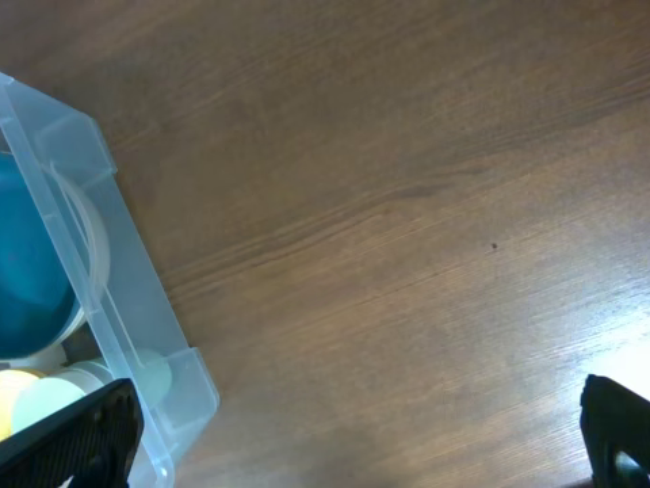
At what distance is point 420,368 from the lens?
42.6 centimetres

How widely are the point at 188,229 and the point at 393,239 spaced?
8.37 inches

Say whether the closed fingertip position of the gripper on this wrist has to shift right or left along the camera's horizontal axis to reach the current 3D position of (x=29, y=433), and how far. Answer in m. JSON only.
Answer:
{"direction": "left", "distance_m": 0.054}

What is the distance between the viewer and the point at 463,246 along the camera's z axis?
412mm

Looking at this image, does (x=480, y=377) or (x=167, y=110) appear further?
(x=167, y=110)

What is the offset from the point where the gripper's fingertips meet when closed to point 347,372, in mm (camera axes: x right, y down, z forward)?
(18, 94, 346)

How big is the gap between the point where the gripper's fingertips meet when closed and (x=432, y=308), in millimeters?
342

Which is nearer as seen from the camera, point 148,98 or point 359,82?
point 359,82

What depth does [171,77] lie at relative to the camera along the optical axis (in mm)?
464

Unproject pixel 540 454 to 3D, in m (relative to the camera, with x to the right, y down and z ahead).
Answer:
(0.207, 0.202, 0.407)

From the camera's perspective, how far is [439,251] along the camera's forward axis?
0.417 meters

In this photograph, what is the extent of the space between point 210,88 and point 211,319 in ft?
0.780

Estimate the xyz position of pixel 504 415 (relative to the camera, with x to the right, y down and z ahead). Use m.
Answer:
(0.173, 0.165, 0.412)

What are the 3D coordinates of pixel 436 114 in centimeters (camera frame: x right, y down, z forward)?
(10.7, -12.3, 41.2)

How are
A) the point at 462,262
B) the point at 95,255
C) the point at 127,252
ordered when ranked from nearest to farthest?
the point at 95,255
the point at 462,262
the point at 127,252

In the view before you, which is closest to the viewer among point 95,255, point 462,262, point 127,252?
point 95,255

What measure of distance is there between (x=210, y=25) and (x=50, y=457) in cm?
46.4

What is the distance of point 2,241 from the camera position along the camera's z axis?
478 mm

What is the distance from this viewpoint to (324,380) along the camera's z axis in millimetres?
446

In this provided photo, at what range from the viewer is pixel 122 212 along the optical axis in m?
0.464

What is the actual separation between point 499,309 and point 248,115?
312 mm

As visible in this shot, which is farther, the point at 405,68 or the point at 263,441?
the point at 263,441

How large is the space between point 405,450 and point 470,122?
0.326 metres

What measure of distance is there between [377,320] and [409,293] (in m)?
0.042

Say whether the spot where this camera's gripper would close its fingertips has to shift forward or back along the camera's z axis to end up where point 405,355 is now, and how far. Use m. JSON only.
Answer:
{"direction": "forward", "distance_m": 0.334}

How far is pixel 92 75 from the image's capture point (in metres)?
0.482

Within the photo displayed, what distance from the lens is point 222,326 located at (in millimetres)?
465
